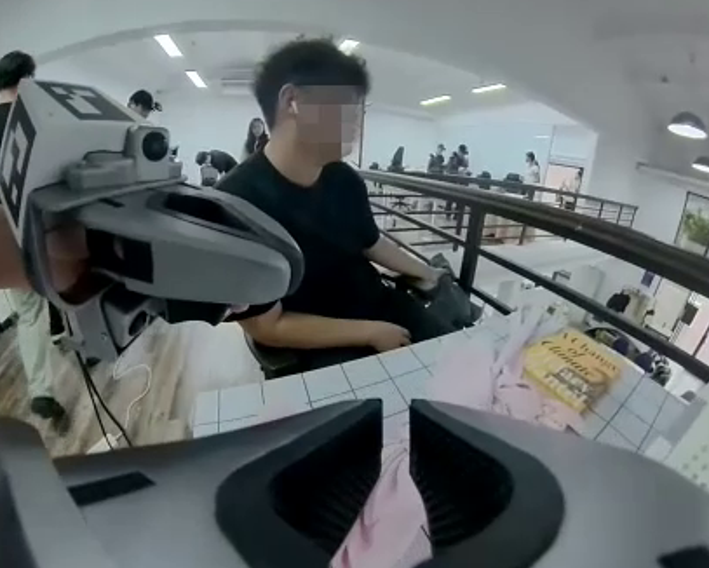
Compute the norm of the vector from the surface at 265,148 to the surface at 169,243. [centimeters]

Around 58.6 cm, point to point.

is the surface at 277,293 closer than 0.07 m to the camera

No

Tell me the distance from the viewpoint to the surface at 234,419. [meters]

I'd estimate 0.353 m.

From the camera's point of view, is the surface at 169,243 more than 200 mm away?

No

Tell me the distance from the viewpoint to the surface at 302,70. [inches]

The surface at 302,70 sits about 17.4 in away.

